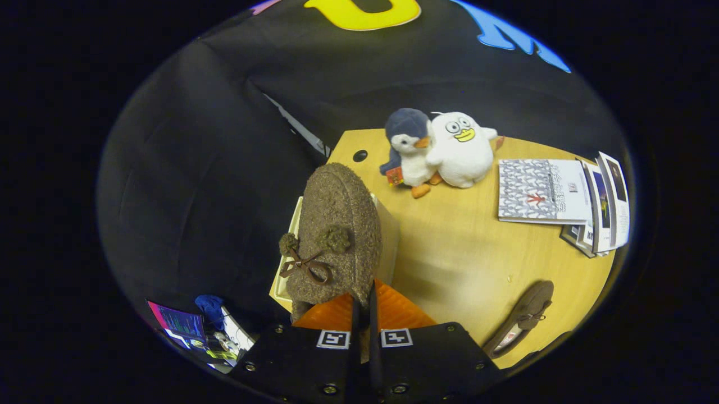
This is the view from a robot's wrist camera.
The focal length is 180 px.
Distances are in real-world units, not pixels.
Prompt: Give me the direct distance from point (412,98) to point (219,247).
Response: Point (219,247) lies at a distance from point (412,98) of about 44.1 inches.

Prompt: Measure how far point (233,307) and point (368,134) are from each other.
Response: Going straight from point (233,307) to point (368,134) covers 52.1 inches.

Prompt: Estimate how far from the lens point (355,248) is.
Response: Looking through the camera, point (355,248) is about 4.7 inches away.

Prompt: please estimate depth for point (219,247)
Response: Point (219,247) sits 27.2 inches from the camera.

